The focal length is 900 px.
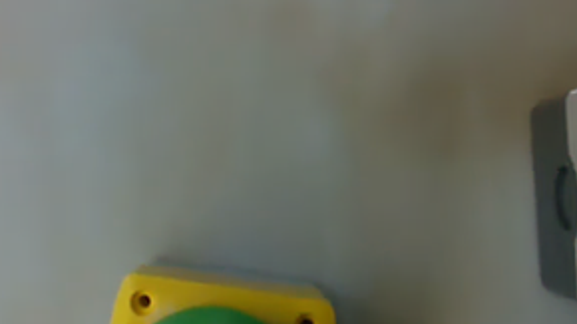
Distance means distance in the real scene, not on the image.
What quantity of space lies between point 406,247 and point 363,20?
0.296ft

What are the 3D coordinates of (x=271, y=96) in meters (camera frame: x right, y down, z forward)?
(-0.007, -0.026, 0.354)

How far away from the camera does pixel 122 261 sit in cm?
35.0

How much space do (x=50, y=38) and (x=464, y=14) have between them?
16.3cm

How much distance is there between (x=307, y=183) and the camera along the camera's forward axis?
1.158 ft

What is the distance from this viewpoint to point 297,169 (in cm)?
35.3

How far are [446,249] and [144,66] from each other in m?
0.14

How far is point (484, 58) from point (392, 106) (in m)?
0.04

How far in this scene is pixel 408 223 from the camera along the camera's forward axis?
13.92 inches

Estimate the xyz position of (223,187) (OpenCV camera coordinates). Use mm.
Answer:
(-25, 10, 352)

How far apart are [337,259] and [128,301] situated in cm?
9.8

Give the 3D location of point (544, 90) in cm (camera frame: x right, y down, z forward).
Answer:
(9.8, -2.8, 35.7)

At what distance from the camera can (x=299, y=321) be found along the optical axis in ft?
0.94

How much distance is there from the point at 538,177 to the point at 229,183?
11.7 cm

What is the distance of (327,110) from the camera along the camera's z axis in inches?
13.95

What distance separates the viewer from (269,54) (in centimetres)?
35.4

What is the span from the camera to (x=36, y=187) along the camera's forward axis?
350 millimetres

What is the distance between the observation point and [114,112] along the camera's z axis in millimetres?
352
